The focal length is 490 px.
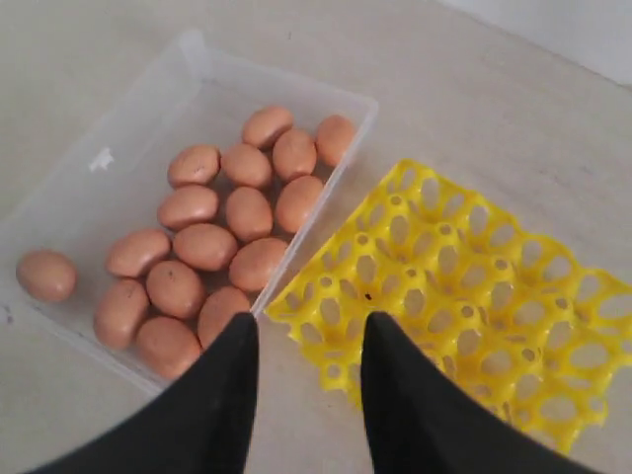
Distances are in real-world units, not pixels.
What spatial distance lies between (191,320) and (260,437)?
0.352 feet

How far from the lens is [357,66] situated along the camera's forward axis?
1.913ft

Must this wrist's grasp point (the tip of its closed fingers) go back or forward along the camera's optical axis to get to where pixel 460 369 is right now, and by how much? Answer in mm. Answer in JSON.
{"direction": "forward", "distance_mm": 234}

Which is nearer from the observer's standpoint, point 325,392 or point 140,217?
point 325,392

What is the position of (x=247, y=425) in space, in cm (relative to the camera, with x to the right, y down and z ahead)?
(-1.4, 4.5, 10.5)

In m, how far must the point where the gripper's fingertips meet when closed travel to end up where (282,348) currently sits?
0.302

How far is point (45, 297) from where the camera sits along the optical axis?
0.415 metres

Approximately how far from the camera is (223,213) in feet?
1.509

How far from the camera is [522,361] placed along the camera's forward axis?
1.120ft

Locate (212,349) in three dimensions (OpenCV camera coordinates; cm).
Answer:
(-2.0, 2.6, 9.7)

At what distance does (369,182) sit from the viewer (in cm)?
49.1

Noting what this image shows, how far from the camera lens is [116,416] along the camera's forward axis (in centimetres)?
39.2

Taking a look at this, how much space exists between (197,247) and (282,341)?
108 millimetres

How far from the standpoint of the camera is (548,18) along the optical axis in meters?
0.531

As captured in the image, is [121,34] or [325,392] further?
[121,34]

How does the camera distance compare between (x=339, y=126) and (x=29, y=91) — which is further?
(x=29, y=91)

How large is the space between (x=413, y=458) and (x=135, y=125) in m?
0.481

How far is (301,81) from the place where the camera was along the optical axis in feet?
1.600

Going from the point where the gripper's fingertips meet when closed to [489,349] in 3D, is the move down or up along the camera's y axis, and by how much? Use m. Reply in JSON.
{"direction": "down", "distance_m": 0.063}

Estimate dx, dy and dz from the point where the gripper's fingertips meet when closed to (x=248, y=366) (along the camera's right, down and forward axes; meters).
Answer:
(-0.013, -0.001, -0.018)

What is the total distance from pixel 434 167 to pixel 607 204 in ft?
0.522

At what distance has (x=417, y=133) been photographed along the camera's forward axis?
52.0cm

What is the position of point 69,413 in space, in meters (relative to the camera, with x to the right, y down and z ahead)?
(-0.197, 0.159, 0.397)

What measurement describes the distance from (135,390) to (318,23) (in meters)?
0.480

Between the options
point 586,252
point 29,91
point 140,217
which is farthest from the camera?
point 29,91

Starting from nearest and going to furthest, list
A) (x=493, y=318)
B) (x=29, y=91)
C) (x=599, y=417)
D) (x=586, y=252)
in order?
(x=599, y=417) < (x=493, y=318) < (x=586, y=252) < (x=29, y=91)

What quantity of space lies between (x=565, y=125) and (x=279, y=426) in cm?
40.3
